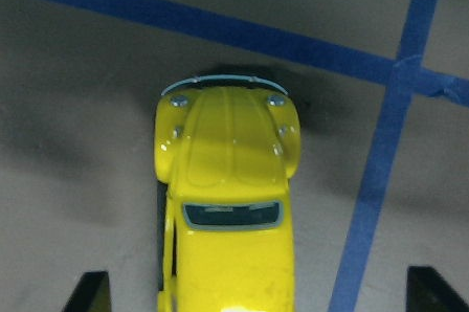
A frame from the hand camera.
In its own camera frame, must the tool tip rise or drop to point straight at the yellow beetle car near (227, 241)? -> up
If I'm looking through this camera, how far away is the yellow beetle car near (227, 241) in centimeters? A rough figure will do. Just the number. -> 14
